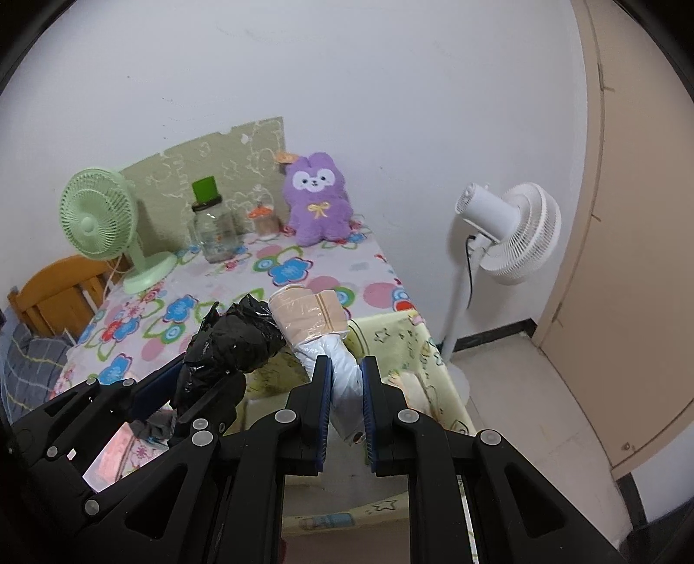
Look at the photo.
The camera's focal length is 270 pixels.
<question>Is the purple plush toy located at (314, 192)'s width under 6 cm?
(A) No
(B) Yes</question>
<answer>A</answer>
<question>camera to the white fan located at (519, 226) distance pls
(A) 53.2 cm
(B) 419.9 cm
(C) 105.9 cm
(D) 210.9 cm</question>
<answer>A</answer>
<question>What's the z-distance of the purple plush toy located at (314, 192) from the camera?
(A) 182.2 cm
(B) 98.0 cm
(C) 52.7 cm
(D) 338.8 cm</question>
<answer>C</answer>
